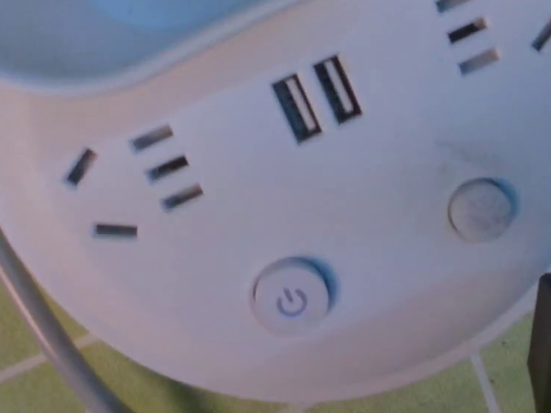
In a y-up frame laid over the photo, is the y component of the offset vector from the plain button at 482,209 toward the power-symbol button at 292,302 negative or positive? Negative
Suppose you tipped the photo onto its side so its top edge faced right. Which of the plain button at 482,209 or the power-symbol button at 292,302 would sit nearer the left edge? The power-symbol button
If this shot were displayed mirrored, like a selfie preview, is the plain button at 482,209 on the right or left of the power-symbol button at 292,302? Left
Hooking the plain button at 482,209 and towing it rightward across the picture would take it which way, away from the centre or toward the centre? Away from the centre
